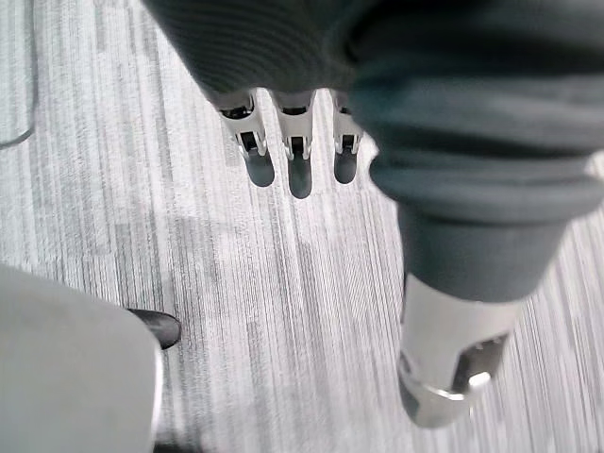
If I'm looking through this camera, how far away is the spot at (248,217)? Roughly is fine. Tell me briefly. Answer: 550 millimeters or so.
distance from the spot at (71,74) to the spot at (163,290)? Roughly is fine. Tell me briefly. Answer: Roughly 389 millimeters in a straight line.
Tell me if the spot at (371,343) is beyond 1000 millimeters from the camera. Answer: No.
